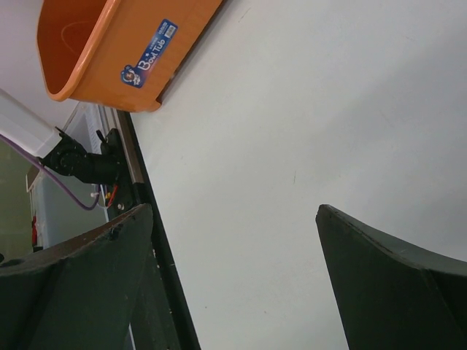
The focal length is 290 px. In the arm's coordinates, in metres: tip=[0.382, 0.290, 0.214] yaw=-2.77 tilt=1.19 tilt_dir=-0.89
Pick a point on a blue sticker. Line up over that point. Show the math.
Blue sticker: at (133, 76)
Where the gripper would land: (347, 221)
Gap right in the image ≈ -0.297 m
Gap up in the image ≈ 0.241 m
Image right, in the arm's axes = (cos(yaw), sin(yaw)) = (cos(-2.77), sin(-2.77)) = (-0.932, -0.363)
Image up, in the arm's axes = (-sin(yaw), cos(yaw)) = (0.363, -0.932)
Move = gap right × image right + gap up × image up = -0.297 × (-0.932, -0.363) + 0.241 × (0.363, -0.932) = (0.364, -0.117) m
Goal = tip + move = (0.382, 0.290) + (0.364, -0.117) = (0.746, 0.173) m
Length of the move = √(0.364² + (-0.117)²) = 0.382 m
Lined up already (within 0.02 m)? 0.382 ≥ 0.02, so no
